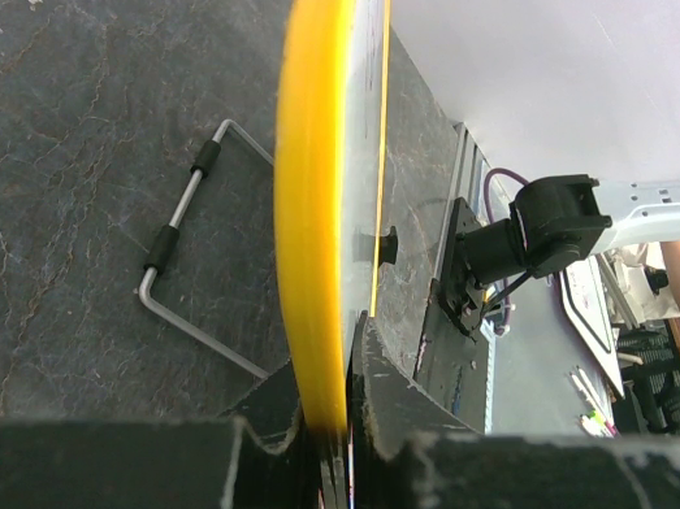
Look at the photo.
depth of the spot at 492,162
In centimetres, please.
83.9 centimeters
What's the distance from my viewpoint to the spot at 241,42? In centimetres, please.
39.1 centimeters
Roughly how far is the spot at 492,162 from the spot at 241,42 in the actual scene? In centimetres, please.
55.4 centimeters
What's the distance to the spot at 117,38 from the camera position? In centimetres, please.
29.2 centimeters
